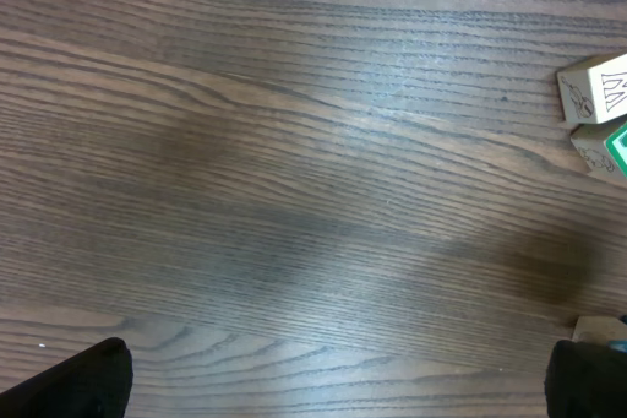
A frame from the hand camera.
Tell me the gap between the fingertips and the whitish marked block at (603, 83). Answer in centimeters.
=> Approx. 20.9 cm
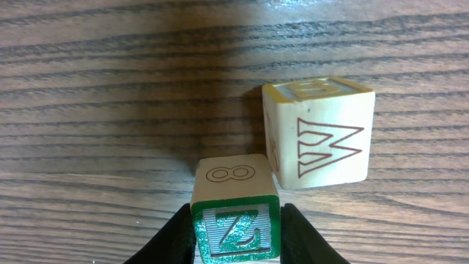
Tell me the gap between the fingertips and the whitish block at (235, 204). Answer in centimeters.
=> Approx. 1.8 cm
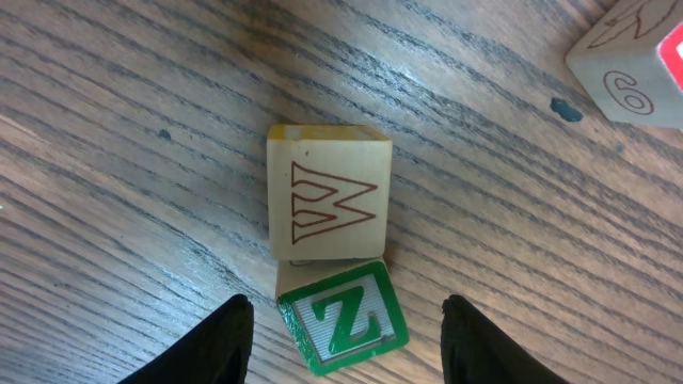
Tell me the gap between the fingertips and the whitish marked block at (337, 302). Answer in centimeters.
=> Approx. 0.7 cm
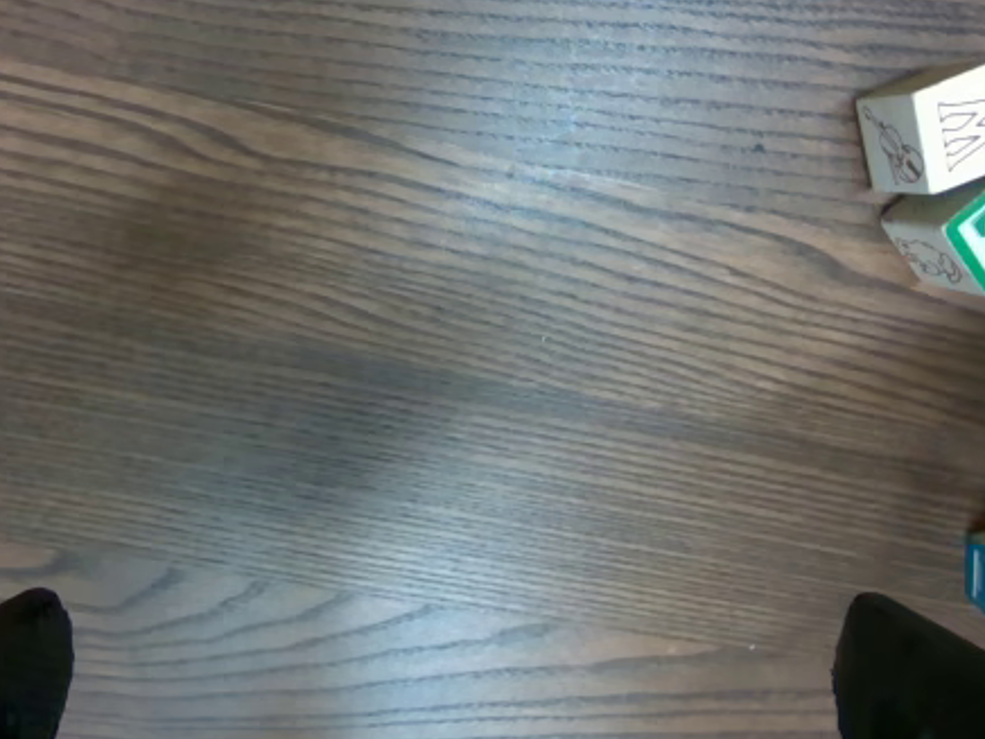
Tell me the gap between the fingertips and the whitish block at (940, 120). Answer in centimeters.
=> Approx. 21.0 cm
